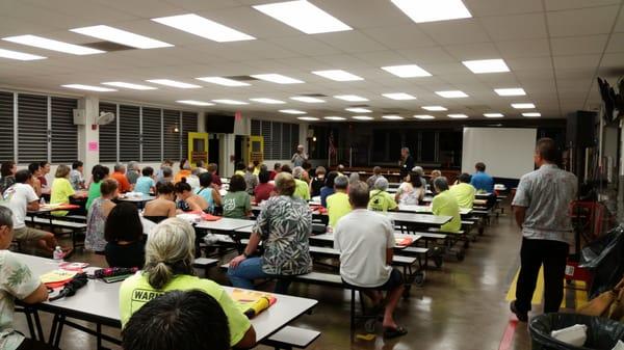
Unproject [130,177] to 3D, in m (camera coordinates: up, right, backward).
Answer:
(-0.04, -3.64, -9.62)

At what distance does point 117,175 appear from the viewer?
8188 millimetres

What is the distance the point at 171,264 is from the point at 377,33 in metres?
3.65

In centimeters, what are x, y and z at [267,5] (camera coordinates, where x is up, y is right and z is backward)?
(144, -38, -409)

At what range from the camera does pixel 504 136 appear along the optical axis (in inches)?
596

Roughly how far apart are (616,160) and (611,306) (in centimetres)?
522

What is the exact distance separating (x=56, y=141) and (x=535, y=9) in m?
10.1

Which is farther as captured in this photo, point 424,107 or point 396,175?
point 396,175

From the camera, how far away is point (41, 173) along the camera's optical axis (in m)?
7.71

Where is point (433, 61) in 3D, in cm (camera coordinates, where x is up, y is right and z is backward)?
(150, 161, -636)

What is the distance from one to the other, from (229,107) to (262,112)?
2.08 meters

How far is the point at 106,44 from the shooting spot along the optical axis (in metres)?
5.66

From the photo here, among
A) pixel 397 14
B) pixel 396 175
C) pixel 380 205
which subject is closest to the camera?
pixel 397 14

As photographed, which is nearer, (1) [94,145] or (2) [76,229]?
(2) [76,229]

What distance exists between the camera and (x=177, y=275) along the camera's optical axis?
2041 millimetres

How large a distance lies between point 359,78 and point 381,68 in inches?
39.6

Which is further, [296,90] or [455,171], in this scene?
[455,171]

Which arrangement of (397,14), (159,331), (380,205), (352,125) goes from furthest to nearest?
1. (352,125)
2. (380,205)
3. (397,14)
4. (159,331)

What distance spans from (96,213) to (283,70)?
3425mm

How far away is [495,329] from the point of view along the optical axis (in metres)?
4.04

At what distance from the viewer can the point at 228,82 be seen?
8.73 m

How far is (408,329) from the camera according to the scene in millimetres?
3992

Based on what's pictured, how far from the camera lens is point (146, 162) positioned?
12.9 meters
